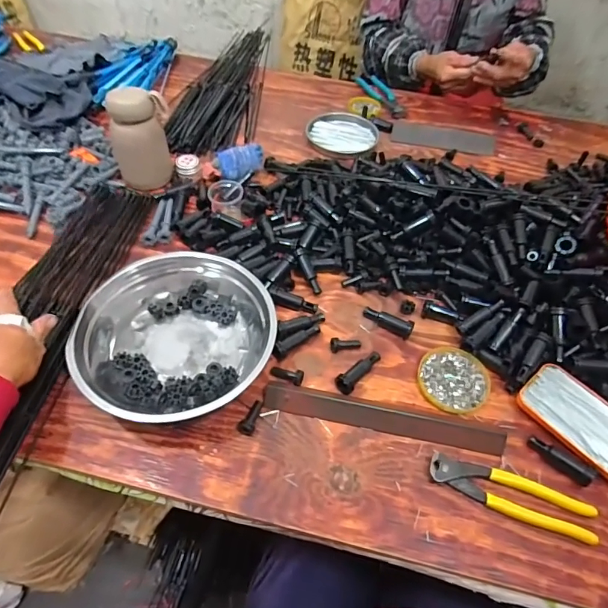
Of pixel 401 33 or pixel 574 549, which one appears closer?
pixel 574 549

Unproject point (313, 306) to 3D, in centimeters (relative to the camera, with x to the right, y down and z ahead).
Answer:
(1.3, 0.3, 58.6)

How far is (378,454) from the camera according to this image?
1.554ft

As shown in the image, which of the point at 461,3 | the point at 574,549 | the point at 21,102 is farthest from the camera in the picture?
the point at 461,3

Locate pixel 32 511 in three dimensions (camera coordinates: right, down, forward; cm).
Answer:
(-48.4, 37.0, 78.3)

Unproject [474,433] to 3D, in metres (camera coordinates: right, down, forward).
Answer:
(0.191, 0.146, 0.493)

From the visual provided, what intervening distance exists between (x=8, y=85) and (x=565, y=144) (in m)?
1.06

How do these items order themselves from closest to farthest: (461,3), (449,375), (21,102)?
(449,375) < (21,102) < (461,3)

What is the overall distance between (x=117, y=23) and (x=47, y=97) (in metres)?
1.38

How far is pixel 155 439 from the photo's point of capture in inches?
18.69

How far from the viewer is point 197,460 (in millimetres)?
461

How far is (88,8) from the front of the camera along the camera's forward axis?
1.81 meters

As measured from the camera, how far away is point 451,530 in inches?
17.13

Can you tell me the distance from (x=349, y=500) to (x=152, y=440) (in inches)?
8.58

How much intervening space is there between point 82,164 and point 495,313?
0.67 meters

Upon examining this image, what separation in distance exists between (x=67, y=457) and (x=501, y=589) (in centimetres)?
45.1

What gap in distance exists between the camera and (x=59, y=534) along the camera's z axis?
2.995 feet

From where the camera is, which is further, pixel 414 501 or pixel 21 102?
pixel 21 102

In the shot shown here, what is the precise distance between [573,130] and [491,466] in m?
0.79

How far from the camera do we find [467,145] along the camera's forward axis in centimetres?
84.6

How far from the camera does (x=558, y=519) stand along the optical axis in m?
0.44

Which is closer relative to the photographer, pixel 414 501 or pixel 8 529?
pixel 414 501

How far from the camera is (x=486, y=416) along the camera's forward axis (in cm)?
51.5
